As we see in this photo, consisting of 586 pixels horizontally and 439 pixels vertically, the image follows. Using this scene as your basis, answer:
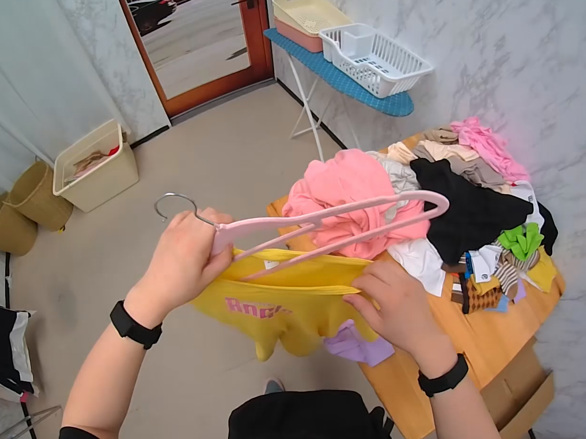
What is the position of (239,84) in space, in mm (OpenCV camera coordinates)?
(-421, -1084, 2122)

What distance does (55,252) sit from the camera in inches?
62.51

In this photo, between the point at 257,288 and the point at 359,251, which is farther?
the point at 359,251

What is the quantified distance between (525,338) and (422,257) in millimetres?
414

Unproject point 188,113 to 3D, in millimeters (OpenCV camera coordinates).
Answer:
(-789, -829, 2037)

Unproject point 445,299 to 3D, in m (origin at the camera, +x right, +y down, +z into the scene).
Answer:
(0.396, 0.199, 0.662)

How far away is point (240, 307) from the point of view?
442 millimetres

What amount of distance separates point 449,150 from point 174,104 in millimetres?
1925

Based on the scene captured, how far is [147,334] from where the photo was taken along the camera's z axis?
282 mm

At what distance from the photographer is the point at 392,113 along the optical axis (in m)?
0.92

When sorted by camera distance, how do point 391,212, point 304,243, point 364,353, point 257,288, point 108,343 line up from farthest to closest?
point 304,243, point 391,212, point 364,353, point 257,288, point 108,343

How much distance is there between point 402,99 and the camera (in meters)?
0.94

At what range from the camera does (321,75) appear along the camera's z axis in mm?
1037

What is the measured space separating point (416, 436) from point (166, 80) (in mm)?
2348

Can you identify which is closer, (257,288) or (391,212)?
(257,288)

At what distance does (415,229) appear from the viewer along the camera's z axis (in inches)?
27.50

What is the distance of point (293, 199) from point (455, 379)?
1.908 ft

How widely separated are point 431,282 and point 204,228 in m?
0.60

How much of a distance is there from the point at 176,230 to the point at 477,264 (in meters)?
0.70

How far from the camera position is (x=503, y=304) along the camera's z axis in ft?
2.01

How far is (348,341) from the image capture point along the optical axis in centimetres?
62.4

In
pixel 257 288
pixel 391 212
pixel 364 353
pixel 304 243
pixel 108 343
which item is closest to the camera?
pixel 108 343
